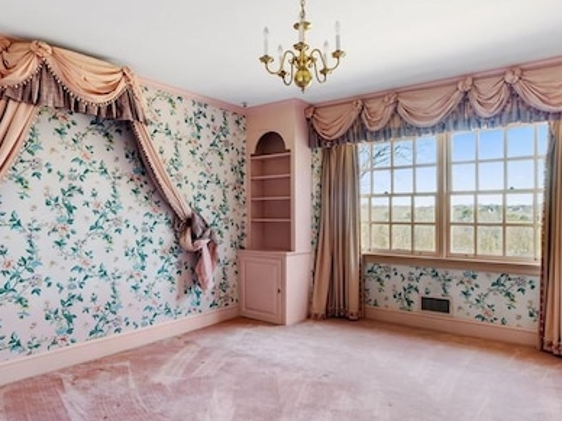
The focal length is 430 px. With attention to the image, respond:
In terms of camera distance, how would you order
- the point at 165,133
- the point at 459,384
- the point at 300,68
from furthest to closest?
the point at 165,133, the point at 459,384, the point at 300,68

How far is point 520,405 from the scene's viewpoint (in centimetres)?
252

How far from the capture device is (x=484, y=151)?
4.04 meters

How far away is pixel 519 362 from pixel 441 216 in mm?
1542

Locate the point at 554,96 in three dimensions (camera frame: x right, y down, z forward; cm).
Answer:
(215, -89, 337)

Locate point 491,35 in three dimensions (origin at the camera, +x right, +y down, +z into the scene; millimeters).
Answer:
(1486, -1223, 3055)

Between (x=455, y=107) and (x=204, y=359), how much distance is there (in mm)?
3098

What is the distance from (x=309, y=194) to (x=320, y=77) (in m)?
1.40

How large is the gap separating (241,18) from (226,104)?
82.2 inches

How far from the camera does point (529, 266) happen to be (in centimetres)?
367

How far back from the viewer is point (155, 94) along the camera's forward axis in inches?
165

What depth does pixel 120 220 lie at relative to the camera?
3866 millimetres

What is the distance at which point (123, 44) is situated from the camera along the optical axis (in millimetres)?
3332

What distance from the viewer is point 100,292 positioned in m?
3.71

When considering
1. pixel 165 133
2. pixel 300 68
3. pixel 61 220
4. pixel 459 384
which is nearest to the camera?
pixel 300 68

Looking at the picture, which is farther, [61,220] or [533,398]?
[61,220]

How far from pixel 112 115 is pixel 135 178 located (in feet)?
2.02

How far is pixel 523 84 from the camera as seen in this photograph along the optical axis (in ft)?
11.5

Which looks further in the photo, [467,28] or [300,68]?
[467,28]

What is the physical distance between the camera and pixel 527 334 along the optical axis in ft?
12.1

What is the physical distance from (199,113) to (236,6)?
79.4 inches

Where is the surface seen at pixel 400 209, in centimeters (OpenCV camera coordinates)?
(128, -1, 456)
